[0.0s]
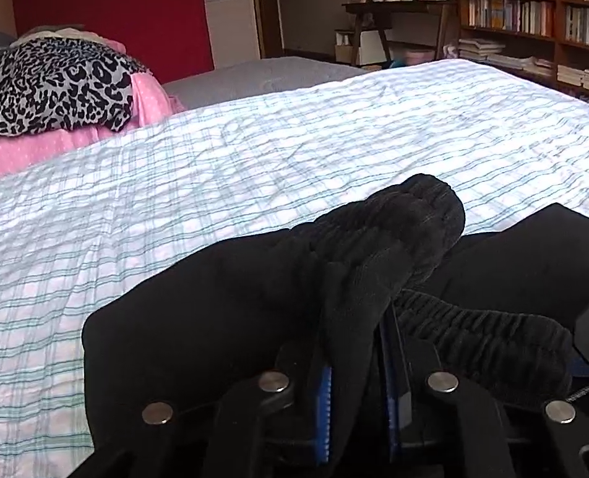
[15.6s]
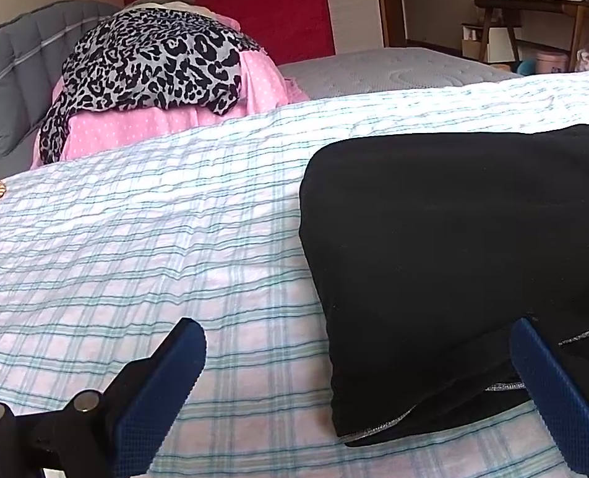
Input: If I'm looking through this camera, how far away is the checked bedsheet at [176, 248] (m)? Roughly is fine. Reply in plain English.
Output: 0.35 m.
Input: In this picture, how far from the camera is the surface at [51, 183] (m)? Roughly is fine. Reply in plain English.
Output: Roughly 0.51 m from the viewpoint.
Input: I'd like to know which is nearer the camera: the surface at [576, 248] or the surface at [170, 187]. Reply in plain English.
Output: Should be the surface at [576, 248].
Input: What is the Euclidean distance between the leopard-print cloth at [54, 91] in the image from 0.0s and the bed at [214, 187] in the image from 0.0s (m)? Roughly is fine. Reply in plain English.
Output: It comes to 0.76 m.
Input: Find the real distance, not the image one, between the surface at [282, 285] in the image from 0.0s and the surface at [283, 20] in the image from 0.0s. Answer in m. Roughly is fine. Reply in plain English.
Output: Approximately 5.78 m.
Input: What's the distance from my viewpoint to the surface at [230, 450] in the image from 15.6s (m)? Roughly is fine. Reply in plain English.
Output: Maybe 0.17 m.
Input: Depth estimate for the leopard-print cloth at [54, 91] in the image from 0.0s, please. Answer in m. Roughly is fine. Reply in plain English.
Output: Roughly 0.84 m from the viewpoint.
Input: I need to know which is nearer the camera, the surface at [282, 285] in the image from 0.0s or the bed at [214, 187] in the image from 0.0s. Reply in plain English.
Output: The surface at [282, 285] in the image from 0.0s is nearer.
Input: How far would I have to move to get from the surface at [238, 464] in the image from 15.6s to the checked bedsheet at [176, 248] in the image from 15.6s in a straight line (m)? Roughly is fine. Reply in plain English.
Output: approx 0.22 m
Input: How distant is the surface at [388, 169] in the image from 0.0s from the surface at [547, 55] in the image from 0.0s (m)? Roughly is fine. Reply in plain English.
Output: The distance is about 2.18 m.
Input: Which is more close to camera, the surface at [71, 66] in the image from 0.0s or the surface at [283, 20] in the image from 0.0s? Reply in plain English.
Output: Closer: the surface at [71, 66] in the image from 0.0s
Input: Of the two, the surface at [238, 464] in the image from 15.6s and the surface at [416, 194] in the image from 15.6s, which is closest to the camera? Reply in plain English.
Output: Going with the surface at [238, 464] in the image from 15.6s.
